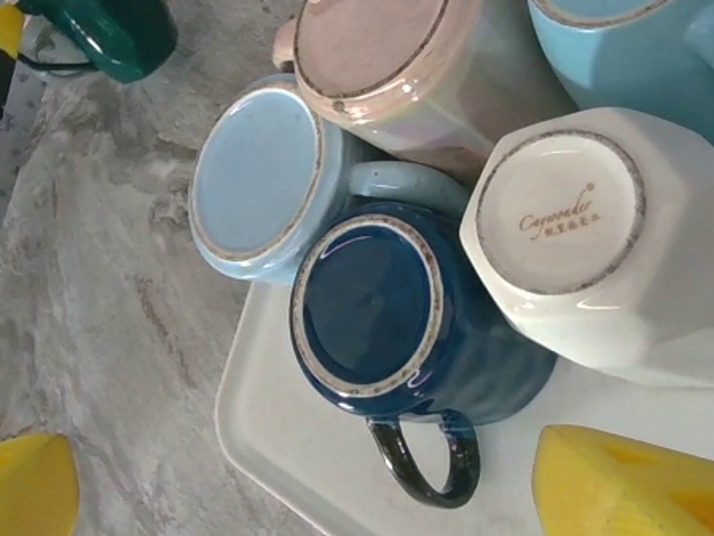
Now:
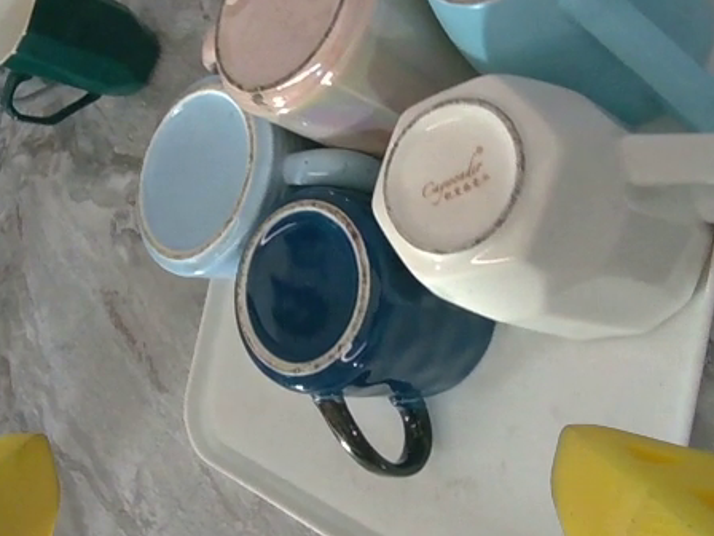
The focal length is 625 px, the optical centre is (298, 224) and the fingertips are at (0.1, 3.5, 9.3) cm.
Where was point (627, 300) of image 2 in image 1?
out of view
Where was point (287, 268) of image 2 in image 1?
[351, 283]
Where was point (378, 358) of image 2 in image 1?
[443, 387]
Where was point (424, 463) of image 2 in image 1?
[470, 496]
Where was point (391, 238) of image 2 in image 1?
[480, 269]
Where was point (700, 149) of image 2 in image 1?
out of view
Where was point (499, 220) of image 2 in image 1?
[611, 265]
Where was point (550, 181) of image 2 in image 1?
[672, 229]
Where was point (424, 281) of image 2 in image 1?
[513, 319]
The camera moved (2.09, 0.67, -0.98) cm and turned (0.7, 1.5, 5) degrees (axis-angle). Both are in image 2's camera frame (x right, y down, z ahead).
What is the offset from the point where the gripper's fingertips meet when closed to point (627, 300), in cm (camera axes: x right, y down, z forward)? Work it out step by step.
Match in image 1: out of view, so can't triangulate
Depth by eye ≈ 20.2 cm
Right of the camera = (x − centre x) × depth / focal length = (627 − 298) × 20.2 / 625 = 10.6 cm
Down from the camera = (y − centre y) × depth / focal length = (300 − 224) × 20.2 / 625 = 2.5 cm
From the fingertips = (right, down, depth) − fingertips = (10.6, 2.5, 20.2) − (0.1, 3.5, 9.3) = (10.5, -1.0, 10.9) cm
Between the fingers? no
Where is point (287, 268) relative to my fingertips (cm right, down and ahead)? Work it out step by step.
Match in image 1: (351, 283)
Lens distortion: small
Without the rotation = (351, 283) rotated by (-0.7, -1.5, -5) degrees = (340, 286)
Shift in x = 340 − 287 = 53 px
Pixels from centre = 340 − 298 = 42 px
Depth = (focal length × move right − pixels from centre × move ahead) / shift = (625 × 2.09 − 42 × (-0.98)) / 53 = (1306.25 − (-41.16)) / 53 = 1347.41 / 53 = 25.4 cm
Right of the camera = (x − centre x) × depth / focal length = (287 − 298) × 25.4 / 625 = -0.4 cm
Down from the camera = (y − centre y) × depth / focal length = (268 − 224) × 25.4 / 625 = 1.8 cm
From the fingertips = (right, down, depth) − fingertips = (-0.4, 1.8, 25.4) − (0.1, 3.5, 9.3) = (-0.5, -1.7, 16.1) cm
Between the fingers? no
